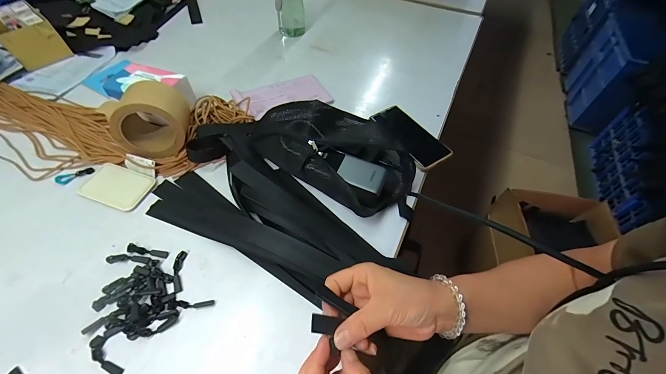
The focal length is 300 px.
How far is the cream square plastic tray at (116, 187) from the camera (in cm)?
47.8
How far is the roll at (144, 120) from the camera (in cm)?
49.7
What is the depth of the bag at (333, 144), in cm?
51.2
